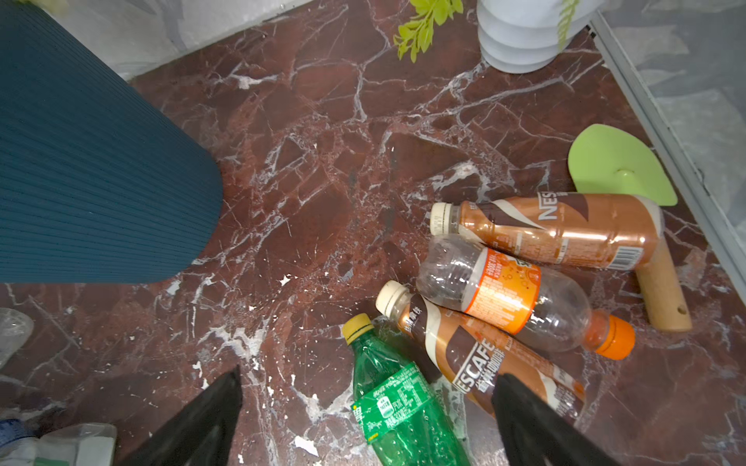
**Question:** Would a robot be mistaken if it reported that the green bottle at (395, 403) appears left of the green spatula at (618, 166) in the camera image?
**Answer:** no

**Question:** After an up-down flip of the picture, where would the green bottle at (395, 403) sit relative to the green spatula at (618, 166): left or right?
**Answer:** left

